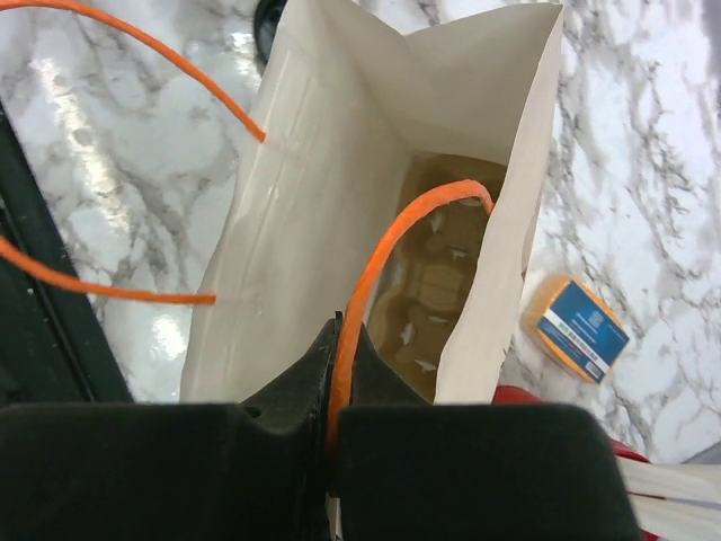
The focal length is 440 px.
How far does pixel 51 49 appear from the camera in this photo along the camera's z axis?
35.6 centimetres

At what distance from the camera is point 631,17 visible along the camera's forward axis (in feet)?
1.564

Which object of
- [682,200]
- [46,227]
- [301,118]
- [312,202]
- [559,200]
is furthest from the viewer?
[682,200]

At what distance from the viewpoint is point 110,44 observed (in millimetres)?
366

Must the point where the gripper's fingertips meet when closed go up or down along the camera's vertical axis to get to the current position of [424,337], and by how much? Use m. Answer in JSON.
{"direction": "down", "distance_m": 0.043}

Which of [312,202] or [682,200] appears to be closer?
[312,202]

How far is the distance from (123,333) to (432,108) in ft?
1.034

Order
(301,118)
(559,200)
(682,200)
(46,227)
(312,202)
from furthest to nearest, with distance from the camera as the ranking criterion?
(682,200) > (559,200) > (46,227) > (312,202) > (301,118)

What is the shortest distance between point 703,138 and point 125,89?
2.014 feet

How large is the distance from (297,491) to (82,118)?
0.412m

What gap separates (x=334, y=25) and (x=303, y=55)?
21 mm

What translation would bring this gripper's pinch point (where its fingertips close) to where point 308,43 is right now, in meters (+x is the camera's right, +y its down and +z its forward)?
(-0.020, -0.126, 0.054)

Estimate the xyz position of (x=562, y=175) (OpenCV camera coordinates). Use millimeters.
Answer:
(213, -104, 470)

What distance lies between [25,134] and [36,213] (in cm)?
6.4

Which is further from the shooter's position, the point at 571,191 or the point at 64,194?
the point at 571,191

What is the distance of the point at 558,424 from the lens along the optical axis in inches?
1.31

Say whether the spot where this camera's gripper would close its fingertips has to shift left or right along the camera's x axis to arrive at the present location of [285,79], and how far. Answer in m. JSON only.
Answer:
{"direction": "left", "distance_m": 0.029}

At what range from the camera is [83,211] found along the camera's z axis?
1.212 ft

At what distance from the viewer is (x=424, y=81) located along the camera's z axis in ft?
0.789

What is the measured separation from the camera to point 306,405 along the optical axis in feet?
0.262

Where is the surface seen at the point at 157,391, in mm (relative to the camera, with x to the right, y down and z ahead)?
(-184, 106, 392)

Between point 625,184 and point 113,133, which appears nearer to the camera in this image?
point 113,133

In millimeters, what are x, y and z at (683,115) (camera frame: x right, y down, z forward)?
(366, -180, 501)

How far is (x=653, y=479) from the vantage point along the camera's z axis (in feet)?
1.015

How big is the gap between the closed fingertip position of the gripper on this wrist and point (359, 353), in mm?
39

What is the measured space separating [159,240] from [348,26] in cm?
26.1

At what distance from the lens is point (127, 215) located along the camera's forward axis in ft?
1.239
